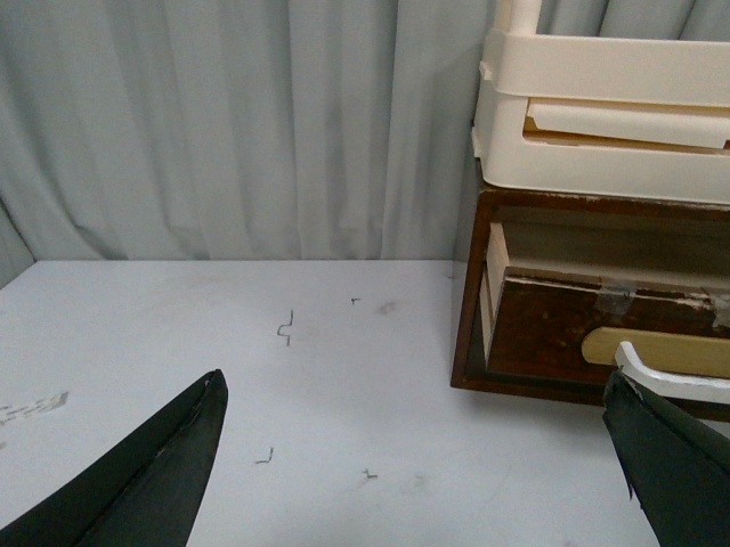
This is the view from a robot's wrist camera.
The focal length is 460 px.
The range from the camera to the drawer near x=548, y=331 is 29.2 cm.
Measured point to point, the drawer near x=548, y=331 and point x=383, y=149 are 38.2 cm apart.
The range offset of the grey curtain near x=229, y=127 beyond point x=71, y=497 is 50.8 cm.
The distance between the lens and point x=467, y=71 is 54.1 cm.
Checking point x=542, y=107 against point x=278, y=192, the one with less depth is point x=542, y=107.
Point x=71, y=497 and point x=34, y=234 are 75.4 cm apart.
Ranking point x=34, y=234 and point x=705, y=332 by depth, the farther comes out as point x=34, y=234.
